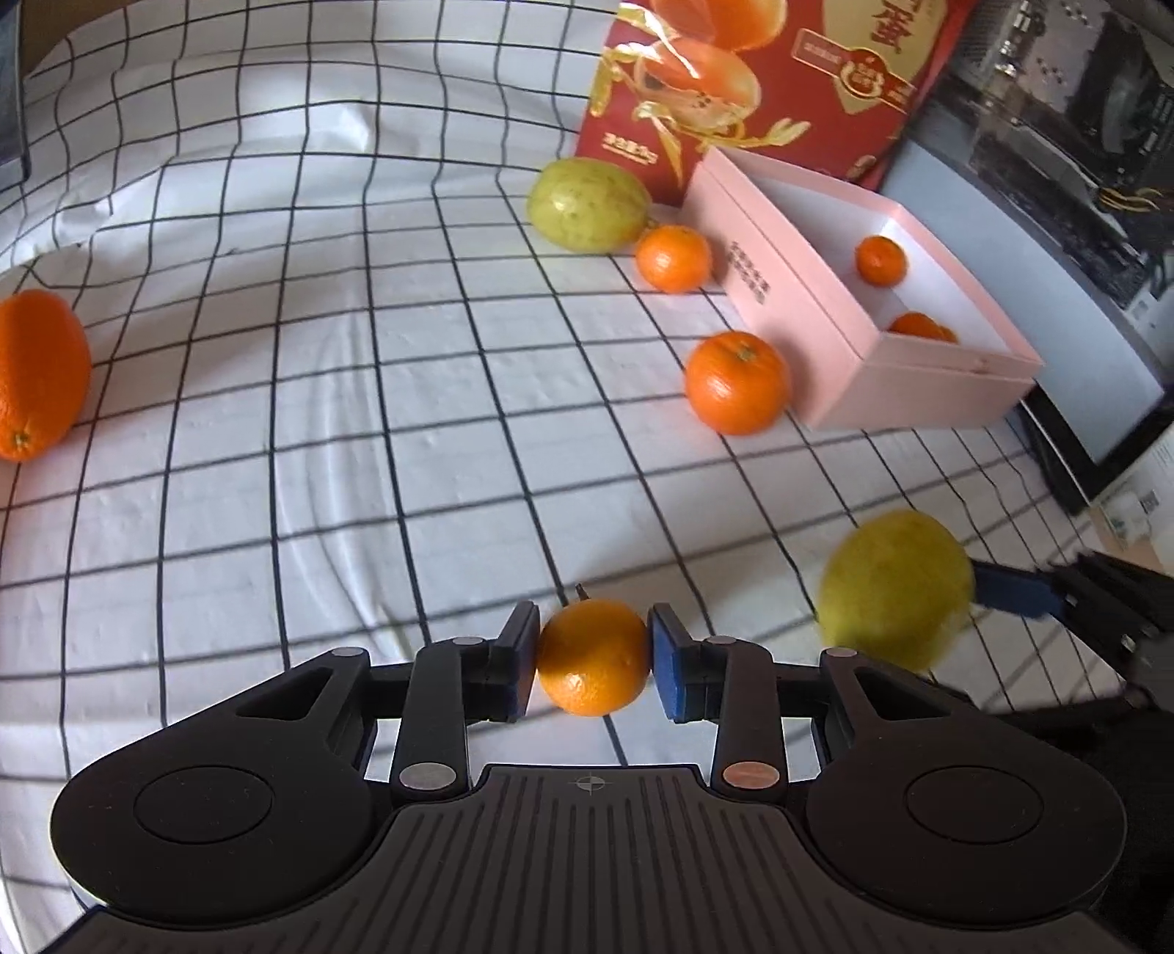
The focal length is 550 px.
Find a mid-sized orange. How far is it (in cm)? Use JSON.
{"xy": [737, 382], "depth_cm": 21.7}
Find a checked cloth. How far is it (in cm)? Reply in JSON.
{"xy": [293, 382], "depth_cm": 20.8}
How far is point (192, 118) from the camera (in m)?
0.22
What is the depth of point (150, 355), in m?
0.20
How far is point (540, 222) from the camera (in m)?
0.28
